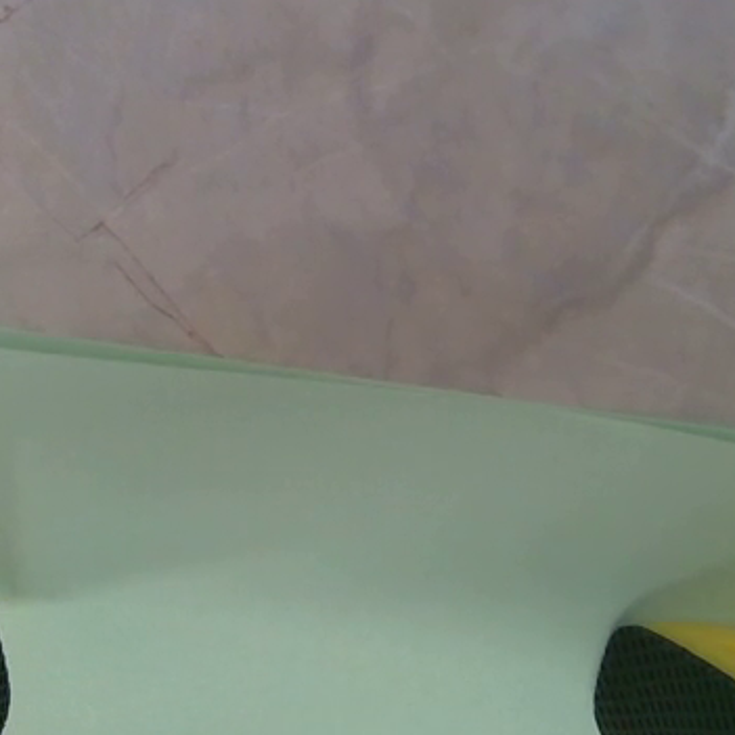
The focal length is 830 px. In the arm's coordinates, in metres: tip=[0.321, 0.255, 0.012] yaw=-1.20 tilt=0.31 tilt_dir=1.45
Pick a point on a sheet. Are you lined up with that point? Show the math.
Sheet: at (354, 505)
Spot straight below the gripper: (330, 618)
Gap right in the image ≈ 0.004 m
Gap up in the image ≈ 0.016 m
Image right, in the arm's axes = (cos(yaw), sin(yaw)) = (cos(-1.20), sin(-1.20)) = (0.362, -0.932)
Image up, in the arm's axes = (-sin(yaw), cos(yaw)) = (0.932, 0.362)
Move = gap right × image right + gap up × image up = 0.004 × (0.362, -0.932) + 0.016 × (0.932, 0.362) = (0.016, 0.002) m
Target = tip + move = (0.321, 0.255) + (0.016, 0.002) = (0.337, 0.257) m
Distance to move = √(0.016² + 0.002²) = 0.016 m
Lined up (within 0.02 m)? 0.016 < 0.02, so yes
